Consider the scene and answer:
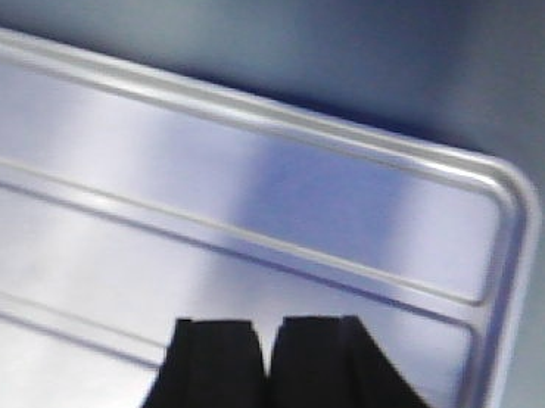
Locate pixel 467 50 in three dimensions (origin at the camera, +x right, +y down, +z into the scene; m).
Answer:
(0.065, -0.052, 0.246)

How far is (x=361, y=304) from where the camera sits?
24.3cm

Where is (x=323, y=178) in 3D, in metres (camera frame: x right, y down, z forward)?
(0.017, -0.008, 0.247)

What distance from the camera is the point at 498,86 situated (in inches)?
9.60

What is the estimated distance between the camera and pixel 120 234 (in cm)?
25.2

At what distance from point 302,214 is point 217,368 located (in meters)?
0.15

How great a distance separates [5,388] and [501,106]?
0.632 feet

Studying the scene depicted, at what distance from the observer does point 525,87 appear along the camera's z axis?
0.24m

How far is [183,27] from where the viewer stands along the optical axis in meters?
0.26

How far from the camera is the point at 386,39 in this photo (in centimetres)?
24.9

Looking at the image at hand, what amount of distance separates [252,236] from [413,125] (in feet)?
0.21

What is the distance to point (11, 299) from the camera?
255 millimetres

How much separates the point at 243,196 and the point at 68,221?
62 mm

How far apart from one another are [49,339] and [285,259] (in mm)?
85

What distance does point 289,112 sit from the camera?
248mm

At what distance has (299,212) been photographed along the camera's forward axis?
24.7cm

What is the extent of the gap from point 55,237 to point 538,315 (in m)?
0.16

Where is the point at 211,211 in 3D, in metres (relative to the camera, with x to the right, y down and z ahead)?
(-0.021, 0.003, 0.250)
